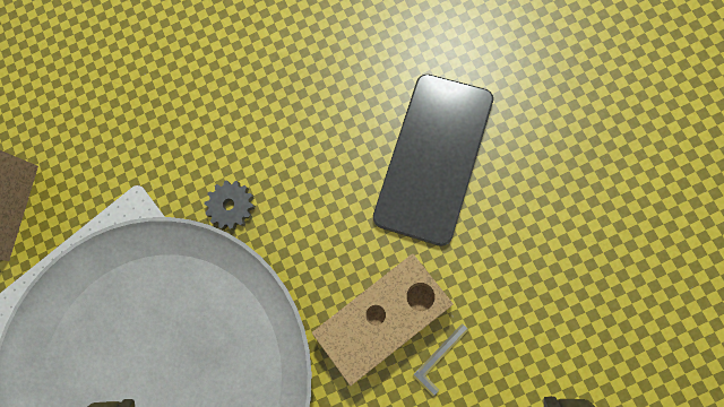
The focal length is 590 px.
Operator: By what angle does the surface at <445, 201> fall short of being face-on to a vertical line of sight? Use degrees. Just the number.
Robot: 0
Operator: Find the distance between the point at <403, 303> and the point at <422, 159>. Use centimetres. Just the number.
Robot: 12.9
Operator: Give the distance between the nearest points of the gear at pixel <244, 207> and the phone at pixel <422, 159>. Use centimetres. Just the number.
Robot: 10.7
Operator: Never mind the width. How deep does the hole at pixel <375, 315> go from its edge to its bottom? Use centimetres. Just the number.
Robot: 2.0
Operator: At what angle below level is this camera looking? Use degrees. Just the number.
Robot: 77
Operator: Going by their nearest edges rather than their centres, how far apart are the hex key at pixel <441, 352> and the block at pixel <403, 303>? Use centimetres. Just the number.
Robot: 1.7
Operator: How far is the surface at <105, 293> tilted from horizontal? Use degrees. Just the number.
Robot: 0
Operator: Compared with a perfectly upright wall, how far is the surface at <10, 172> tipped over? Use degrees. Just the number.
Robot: 0
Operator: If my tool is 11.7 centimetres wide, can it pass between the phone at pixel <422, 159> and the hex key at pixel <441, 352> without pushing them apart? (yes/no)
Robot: no
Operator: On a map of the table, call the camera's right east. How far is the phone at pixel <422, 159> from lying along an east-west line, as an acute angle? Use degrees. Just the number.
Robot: 72
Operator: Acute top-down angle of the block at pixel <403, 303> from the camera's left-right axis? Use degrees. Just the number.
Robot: 38
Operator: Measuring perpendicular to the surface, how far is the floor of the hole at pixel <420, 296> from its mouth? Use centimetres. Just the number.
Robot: 3.0
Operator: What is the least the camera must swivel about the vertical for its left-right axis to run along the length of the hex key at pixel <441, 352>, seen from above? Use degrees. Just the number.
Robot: 45
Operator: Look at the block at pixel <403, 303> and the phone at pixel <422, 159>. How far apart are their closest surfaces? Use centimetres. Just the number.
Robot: 1.6
